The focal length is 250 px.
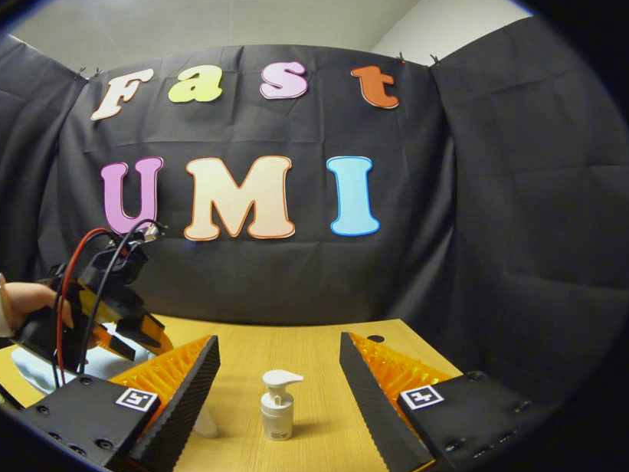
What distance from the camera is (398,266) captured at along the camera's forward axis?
3.025 feet

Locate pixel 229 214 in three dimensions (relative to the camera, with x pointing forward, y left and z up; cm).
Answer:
(81.2, 28.9, 8.5)

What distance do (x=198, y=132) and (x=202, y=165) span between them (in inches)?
6.53

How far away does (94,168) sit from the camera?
28.45 inches

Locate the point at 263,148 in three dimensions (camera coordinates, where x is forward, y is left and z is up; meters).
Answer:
(0.855, 0.180, 0.369)

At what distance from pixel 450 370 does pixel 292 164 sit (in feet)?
2.95

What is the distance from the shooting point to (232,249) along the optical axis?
2.672 ft

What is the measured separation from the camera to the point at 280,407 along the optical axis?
265 millimetres

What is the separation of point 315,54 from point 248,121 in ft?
1.87

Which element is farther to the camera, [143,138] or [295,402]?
[143,138]

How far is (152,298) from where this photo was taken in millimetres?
784

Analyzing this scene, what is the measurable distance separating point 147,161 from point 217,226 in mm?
407

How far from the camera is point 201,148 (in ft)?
2.62

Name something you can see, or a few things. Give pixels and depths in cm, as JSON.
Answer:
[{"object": "wooden table", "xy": [313, 338], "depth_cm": 75.5}, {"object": "white pump bottle", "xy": [278, 404], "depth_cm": 26.7}]

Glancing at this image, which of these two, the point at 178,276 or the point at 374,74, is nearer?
the point at 178,276

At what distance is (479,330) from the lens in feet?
2.51

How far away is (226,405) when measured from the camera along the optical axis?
1.202ft
